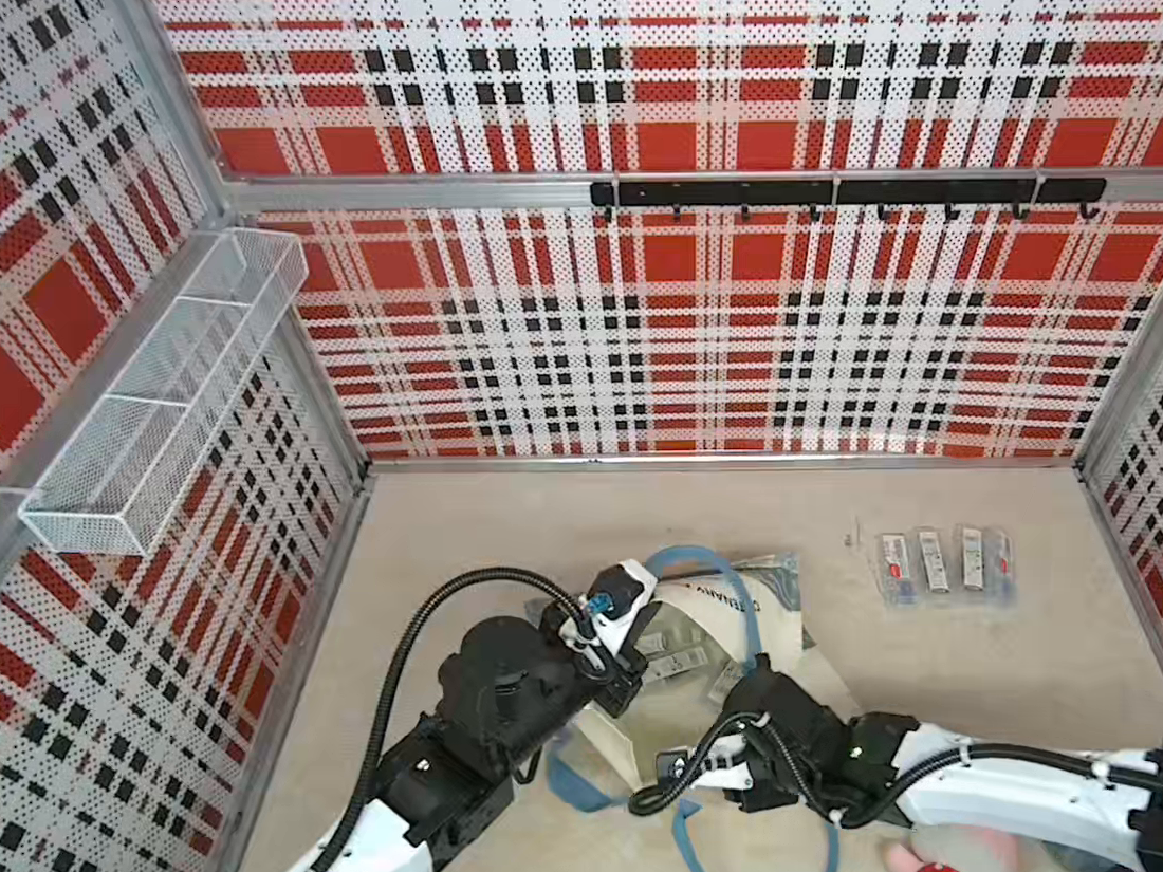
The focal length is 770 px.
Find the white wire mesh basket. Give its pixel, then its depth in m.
(113, 489), 0.694 m
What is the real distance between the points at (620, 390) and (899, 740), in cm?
75.7
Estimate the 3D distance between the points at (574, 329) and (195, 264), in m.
0.45
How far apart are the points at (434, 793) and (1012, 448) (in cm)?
105.5
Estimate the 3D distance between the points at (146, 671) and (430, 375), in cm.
54.7
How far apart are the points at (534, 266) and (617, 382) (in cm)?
22.1
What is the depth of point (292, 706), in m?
0.99
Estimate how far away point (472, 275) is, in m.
1.02
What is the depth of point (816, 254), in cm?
100.9
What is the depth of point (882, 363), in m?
1.16
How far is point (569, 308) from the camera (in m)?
1.07
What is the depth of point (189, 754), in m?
0.87
